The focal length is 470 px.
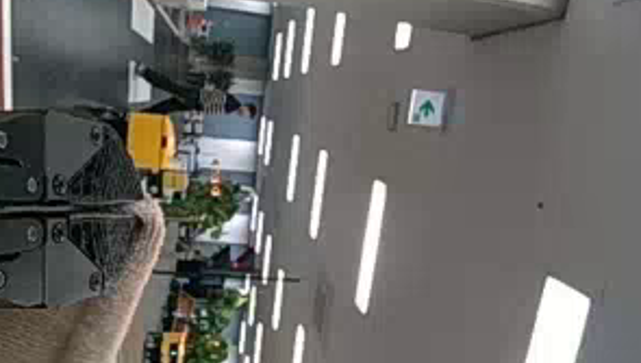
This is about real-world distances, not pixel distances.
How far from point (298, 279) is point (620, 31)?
6011 millimetres

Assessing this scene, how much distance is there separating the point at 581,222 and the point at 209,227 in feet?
25.665

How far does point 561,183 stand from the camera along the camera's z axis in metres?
2.132

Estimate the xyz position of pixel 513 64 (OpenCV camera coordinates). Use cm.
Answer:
(102.4, -62.1, 257.7)

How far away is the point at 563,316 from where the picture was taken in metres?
2.013

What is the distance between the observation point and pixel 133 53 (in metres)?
6.461

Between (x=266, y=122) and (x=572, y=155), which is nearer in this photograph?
(x=572, y=155)

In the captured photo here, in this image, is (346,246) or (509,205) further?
(346,246)

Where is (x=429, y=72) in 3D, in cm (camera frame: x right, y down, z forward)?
(81.2, -81.4, 362.9)

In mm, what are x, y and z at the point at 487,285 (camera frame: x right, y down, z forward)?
(916, 575, 2592)

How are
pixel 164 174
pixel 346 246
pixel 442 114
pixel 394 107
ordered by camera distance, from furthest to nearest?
pixel 164 174, pixel 346 246, pixel 394 107, pixel 442 114

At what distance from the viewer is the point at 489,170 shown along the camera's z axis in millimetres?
2696

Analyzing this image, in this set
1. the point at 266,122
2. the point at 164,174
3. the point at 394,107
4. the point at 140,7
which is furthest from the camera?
the point at 266,122

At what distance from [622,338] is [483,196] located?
1.130 meters

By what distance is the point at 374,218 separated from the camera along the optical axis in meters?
4.374

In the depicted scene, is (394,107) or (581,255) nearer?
(581,255)

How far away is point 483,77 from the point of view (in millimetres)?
2849

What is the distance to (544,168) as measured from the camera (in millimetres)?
2248

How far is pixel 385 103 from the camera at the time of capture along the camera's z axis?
449.8 cm

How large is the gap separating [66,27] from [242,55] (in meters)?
7.470

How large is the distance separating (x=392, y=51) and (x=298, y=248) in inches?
169.40

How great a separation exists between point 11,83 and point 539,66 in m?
2.913

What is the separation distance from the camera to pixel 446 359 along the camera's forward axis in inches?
115.51
